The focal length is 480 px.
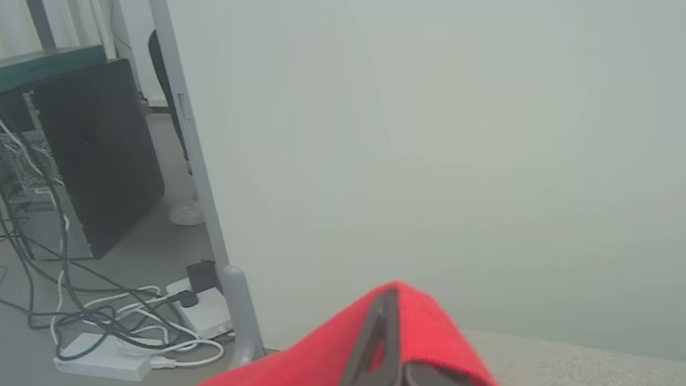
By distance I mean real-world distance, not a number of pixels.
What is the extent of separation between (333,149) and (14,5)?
2.644 m

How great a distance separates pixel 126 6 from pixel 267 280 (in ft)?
10.240

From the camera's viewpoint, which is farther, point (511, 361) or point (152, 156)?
point (152, 156)

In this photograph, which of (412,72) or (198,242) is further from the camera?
(198,242)

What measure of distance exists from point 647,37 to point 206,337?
0.952m

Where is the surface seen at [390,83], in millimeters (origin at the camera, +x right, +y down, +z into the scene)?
(58, -127, 595)

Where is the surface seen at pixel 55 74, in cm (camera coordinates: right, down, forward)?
(-75.5, -30.6, 145.1)

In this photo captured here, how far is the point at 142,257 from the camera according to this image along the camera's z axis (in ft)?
4.986

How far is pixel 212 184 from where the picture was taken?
2.489 feet

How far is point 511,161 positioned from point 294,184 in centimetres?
29.8

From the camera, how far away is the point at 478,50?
542 millimetres

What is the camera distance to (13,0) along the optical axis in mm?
2643

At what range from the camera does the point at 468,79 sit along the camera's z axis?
1.826 feet

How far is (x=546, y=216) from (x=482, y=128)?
5.26 inches

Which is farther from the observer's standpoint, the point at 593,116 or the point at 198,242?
the point at 198,242

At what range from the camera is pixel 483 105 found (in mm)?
559

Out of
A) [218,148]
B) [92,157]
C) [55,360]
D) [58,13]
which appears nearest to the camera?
[218,148]

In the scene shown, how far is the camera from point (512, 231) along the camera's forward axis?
0.597 metres

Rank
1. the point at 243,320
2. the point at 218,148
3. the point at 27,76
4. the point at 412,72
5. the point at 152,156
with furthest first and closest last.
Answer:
1. the point at 152,156
2. the point at 27,76
3. the point at 243,320
4. the point at 218,148
5. the point at 412,72

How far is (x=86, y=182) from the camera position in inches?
58.59

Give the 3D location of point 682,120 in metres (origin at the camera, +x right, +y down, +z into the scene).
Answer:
(0.354, -0.079, 0.479)

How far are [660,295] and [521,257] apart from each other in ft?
0.588

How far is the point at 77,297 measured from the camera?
1273mm
